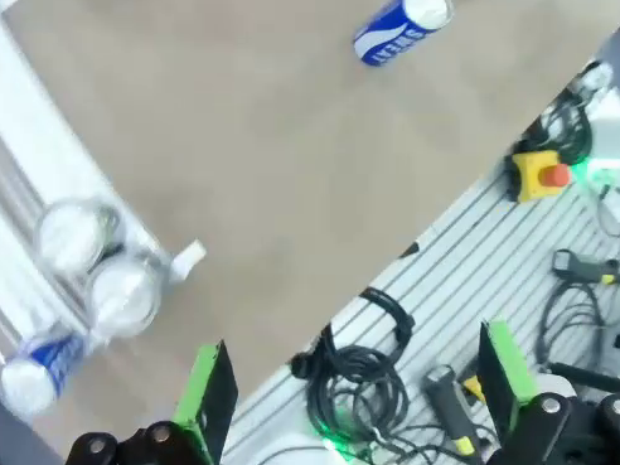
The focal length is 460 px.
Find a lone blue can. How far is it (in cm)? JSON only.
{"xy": [402, 24], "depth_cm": 39.7}
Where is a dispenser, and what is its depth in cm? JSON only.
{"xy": [9, 131], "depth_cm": 38.1}
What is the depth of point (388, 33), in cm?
42.6
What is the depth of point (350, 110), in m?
0.51
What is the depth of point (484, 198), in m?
0.72
